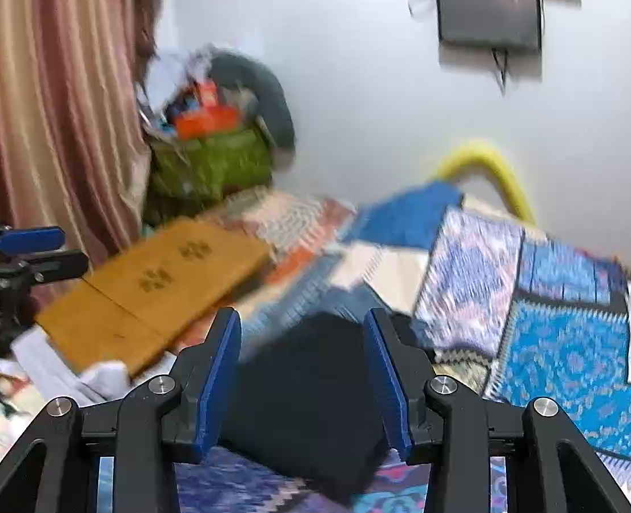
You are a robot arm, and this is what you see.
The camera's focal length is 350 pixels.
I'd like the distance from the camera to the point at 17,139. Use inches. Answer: 39.1
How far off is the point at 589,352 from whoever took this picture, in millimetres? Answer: 396
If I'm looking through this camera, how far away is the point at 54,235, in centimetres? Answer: 21.0
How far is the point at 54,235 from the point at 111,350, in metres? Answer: 0.425
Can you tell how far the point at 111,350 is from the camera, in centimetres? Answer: 54.8
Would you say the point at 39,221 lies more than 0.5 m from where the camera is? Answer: Yes.
